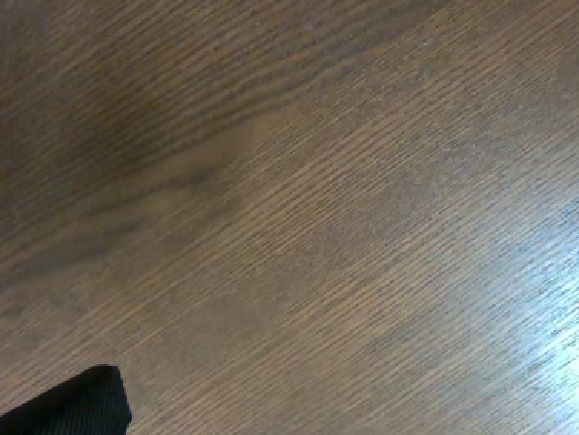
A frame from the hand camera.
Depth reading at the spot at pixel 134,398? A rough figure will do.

about 22cm

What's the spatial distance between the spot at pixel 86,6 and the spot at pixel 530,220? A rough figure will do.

about 20cm

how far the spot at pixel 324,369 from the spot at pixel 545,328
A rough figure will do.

about 10cm

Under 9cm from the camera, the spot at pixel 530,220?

no

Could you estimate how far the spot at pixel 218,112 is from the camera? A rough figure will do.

about 21cm

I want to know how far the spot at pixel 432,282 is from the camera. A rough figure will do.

about 21cm

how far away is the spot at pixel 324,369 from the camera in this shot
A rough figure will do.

about 21cm

